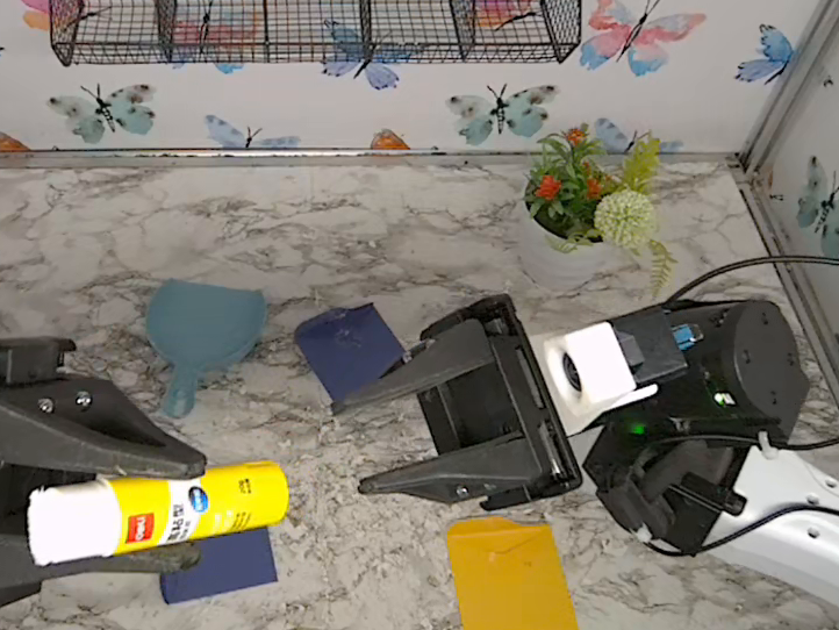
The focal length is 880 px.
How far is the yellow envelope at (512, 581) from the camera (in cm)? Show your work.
Physical size: about 11.5 cm
Opposite edges: (456, 592), (567, 570)
Apparent size = sqrt((567 - 456)^2 + (592 - 570)^2) = 113 px
Distance from the camera = focal length * physical size / apparent size = 880 * 11.5 / 113 = 89.6 cm
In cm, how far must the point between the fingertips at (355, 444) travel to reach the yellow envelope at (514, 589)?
55.9
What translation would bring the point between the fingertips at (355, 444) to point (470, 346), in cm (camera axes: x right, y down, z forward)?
5.7, -4.3, 1.8
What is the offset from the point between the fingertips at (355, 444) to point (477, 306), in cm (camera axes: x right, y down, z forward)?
6.5, -6.1, 4.5
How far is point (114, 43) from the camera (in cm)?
99.4
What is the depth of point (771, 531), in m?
0.462
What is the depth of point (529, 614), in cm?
85.1
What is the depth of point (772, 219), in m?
1.232
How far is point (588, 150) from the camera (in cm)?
100.1
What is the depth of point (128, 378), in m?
1.019
